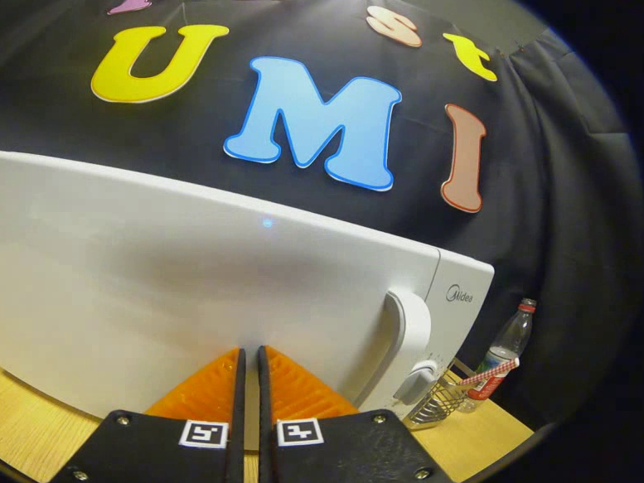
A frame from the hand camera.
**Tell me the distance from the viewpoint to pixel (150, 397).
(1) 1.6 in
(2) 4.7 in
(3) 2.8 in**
2

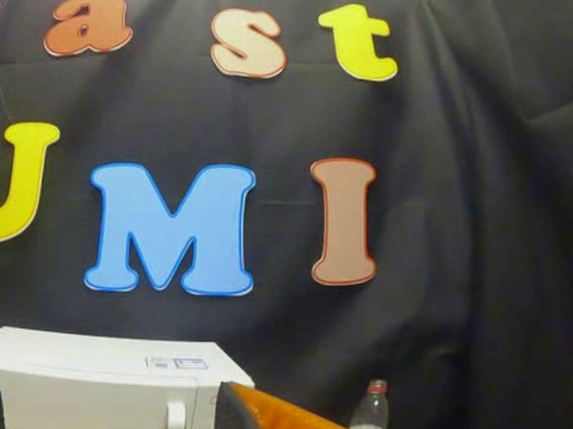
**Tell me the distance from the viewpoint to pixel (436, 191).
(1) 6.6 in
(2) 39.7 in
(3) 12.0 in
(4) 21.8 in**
2

